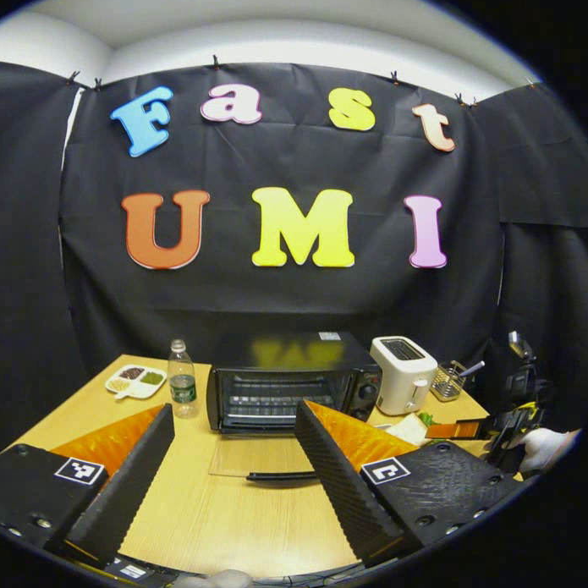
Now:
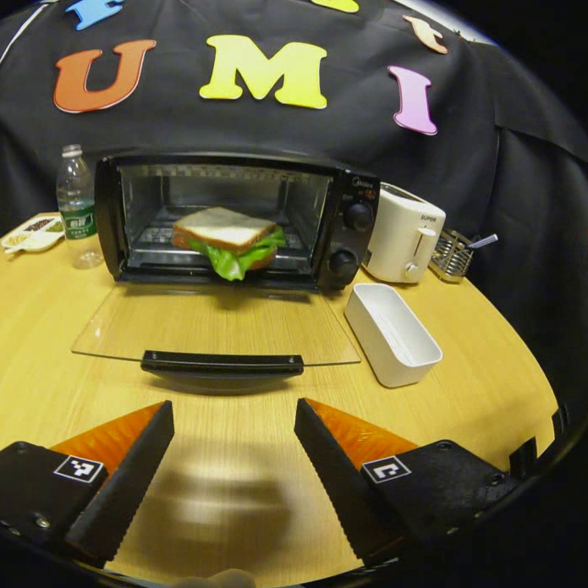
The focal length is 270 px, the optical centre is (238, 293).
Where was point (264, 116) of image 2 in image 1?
[305, 279]
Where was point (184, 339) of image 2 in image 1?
[263, 469]
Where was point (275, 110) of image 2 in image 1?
[313, 272]
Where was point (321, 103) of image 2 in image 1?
[350, 261]
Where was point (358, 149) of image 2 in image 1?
[383, 297]
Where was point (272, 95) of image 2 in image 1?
[310, 258]
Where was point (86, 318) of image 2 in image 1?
[197, 456]
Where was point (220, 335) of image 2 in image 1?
[284, 466]
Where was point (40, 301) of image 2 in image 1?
hidden
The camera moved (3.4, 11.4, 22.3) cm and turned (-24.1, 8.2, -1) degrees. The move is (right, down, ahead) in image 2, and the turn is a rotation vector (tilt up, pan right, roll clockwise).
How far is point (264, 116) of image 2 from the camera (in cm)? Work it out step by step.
Match in image 1: (305, 279)
Lens distortion: too large to triangulate
Depth ≈ 53.2 cm
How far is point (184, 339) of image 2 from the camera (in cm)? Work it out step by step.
Match in image 1: (263, 469)
Lens distortion: too large to triangulate
Depth ≈ 28.5 cm
